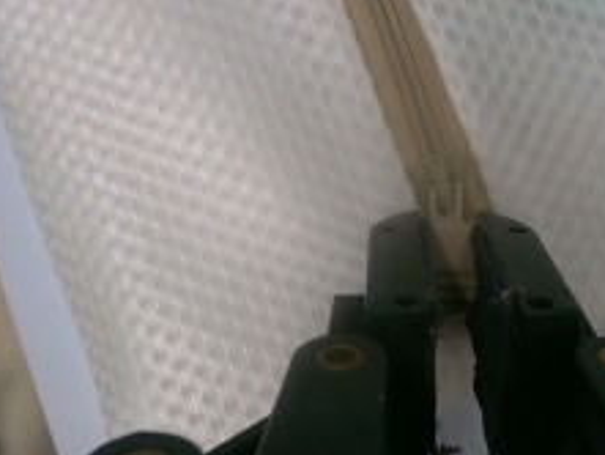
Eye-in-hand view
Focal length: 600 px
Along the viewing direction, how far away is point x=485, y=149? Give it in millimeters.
Roughly 107 millimeters from the viewpoint.
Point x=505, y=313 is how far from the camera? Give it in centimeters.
Somewhere near 7.6 centimeters.
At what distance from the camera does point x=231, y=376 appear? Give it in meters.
Close to 0.119 meters.
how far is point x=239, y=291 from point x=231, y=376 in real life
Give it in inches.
Roughly 0.7 inches in a straight line.
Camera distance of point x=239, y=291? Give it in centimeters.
Somewhere near 12.6 centimeters.
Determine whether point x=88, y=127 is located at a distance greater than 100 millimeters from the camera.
Yes.
